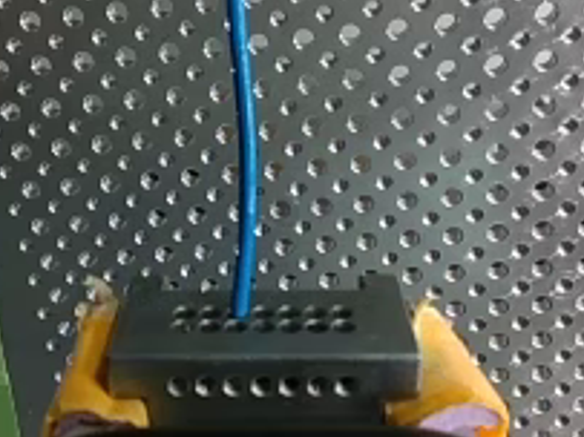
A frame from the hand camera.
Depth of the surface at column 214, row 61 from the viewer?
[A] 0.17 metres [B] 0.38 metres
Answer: [B] 0.38 metres
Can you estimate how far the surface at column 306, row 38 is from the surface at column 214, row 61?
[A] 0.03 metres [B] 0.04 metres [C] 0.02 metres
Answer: [B] 0.04 metres
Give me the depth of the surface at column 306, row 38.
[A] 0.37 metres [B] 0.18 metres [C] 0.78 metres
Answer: [A] 0.37 metres
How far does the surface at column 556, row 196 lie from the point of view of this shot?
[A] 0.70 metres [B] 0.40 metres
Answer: [B] 0.40 metres
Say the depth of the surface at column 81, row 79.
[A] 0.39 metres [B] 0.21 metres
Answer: [A] 0.39 metres
